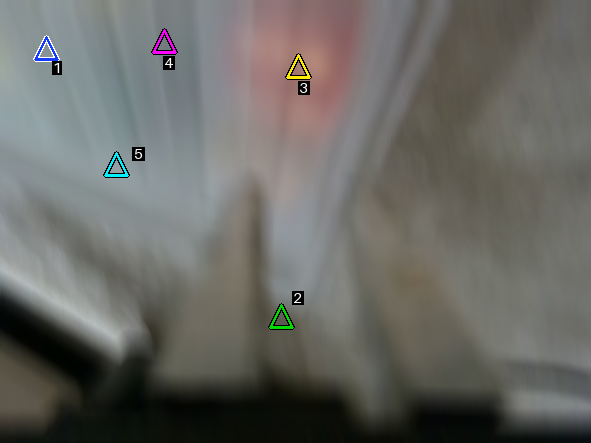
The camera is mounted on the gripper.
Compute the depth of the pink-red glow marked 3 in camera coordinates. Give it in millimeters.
Somewhere near 202 millimetres.

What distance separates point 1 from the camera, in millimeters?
Looks like 278 millimetres.

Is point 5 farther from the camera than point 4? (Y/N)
Y

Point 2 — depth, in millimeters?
It's 394 millimetres away.

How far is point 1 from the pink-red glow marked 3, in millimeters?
About 205 millimetres.

